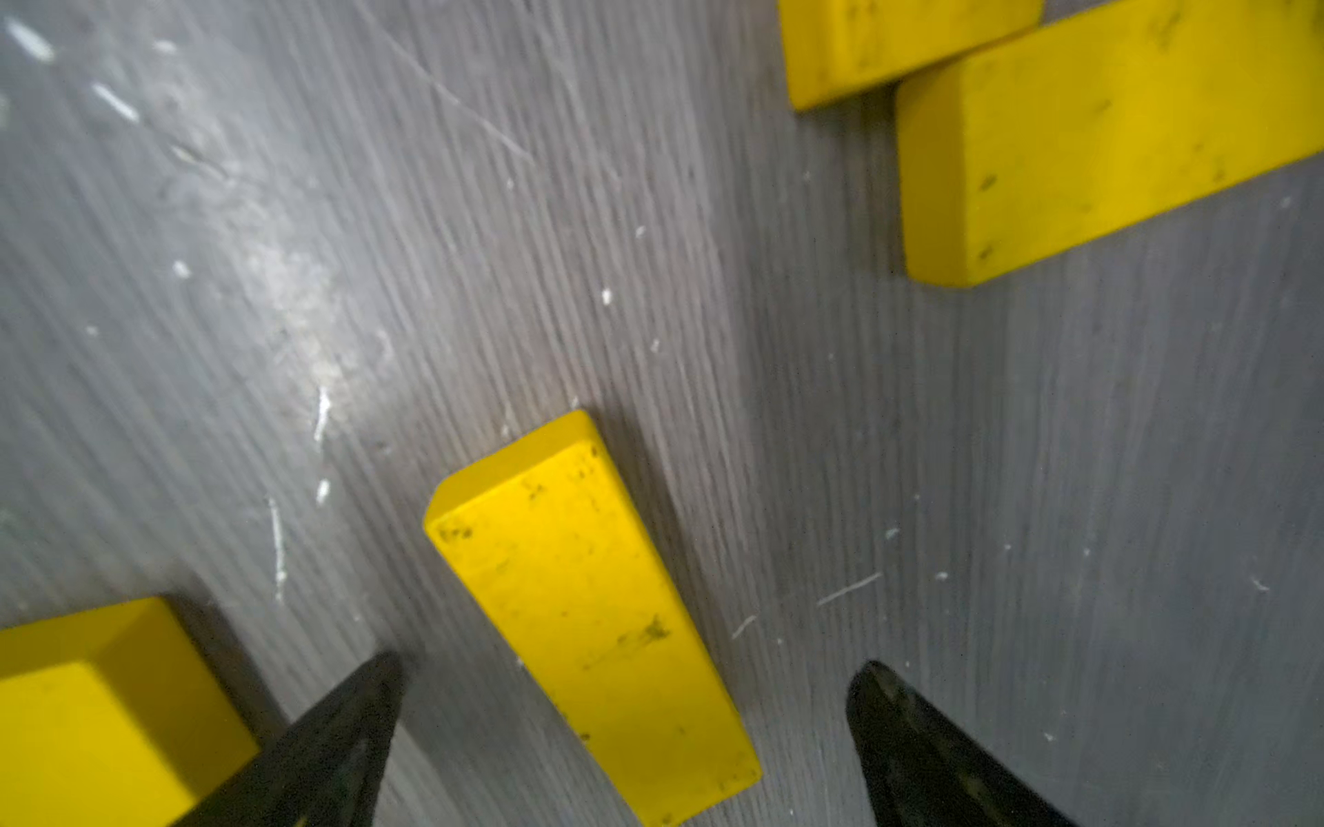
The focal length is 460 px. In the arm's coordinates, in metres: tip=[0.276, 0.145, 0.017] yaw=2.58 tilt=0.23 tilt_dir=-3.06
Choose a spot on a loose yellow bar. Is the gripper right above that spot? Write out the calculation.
Loose yellow bar: pixel (595, 615)
Going straight down, the gripper lands at: (648, 679)
Error right in the image ≈ -0.011 m
Error up in the image ≈ 0.025 m
Image right, in the arm's axes = (cos(yaw), sin(yaw)) = (cos(2.58), sin(2.58)) = (-0.846, 0.533)
Image up, in the arm's axes = (-sin(yaw), cos(yaw)) = (-0.533, -0.846)
Move = error right × image right + error up × image up = -0.011 × (-0.846, 0.533) + 0.025 × (-0.533, -0.846) = (-0.004, -0.027) m
Goal = tip + move = (0.276, 0.145) + (-0.004, -0.027) = (0.272, 0.118) m
Distance to move = √((-0.004)² + (-0.027)²) = 0.027 m
Lined up (within 0.02 m)? 0.027 ≥ 0.02, so no
